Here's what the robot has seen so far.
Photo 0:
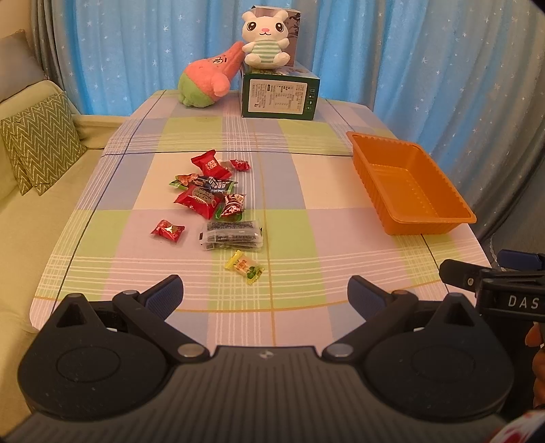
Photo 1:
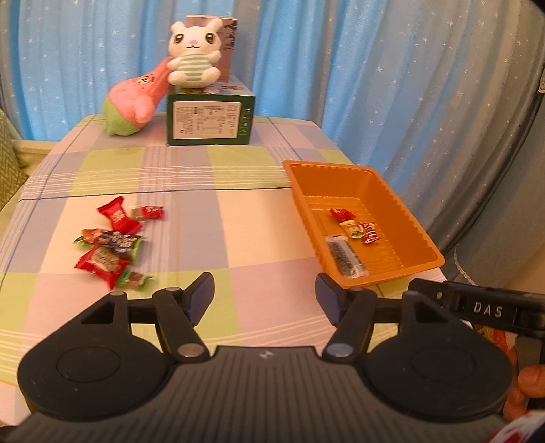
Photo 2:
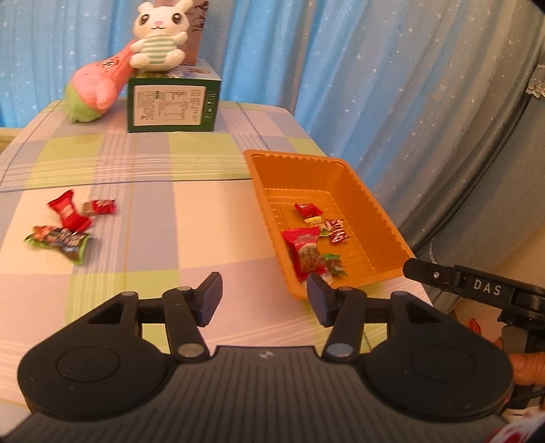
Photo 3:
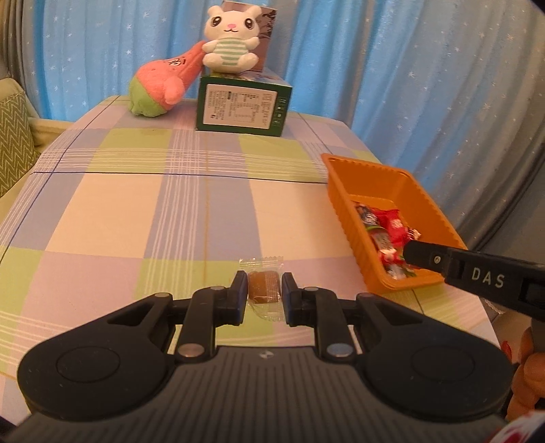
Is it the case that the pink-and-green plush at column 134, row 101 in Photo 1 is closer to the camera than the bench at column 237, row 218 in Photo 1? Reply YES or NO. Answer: NO
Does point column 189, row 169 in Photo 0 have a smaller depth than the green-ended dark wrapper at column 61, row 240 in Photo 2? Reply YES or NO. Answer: NO
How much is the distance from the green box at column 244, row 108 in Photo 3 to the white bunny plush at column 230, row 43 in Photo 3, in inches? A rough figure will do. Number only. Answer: 6
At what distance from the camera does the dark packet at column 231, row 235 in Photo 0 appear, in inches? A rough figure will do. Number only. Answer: 14
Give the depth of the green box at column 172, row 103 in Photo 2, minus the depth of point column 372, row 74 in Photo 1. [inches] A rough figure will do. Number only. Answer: -11
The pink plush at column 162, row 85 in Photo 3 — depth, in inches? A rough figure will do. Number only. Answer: 19
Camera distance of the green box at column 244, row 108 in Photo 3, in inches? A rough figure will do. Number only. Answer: 21
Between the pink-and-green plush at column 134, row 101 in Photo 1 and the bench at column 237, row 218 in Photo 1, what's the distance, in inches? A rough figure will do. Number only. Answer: 16
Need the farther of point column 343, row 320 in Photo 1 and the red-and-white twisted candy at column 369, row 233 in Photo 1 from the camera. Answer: red-and-white twisted candy at column 369, row 233 in Photo 1
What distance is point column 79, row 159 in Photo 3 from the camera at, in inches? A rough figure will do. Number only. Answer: 15
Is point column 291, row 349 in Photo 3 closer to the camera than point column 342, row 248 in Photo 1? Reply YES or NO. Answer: YES
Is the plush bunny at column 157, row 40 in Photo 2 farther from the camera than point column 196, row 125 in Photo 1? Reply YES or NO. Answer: NO
